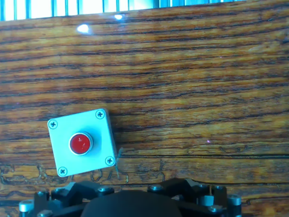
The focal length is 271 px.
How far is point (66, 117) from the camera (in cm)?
32.9
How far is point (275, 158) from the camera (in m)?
0.41
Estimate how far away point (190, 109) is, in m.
0.41
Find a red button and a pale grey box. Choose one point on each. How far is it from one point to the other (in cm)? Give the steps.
Red button: pixel (79, 143), depth ~ 31.5 cm
Pale grey box: pixel (98, 130), depth ~ 32.9 cm
Difference in the image plane ~ 2.5 cm
Depth difference = 32.9 - 31.5 = 1.4 cm
Distance = sqrt(difference in the image plane**2 + depth difference**2) = sqrt(2.5**2 + 1.4**2) = 2.9 cm
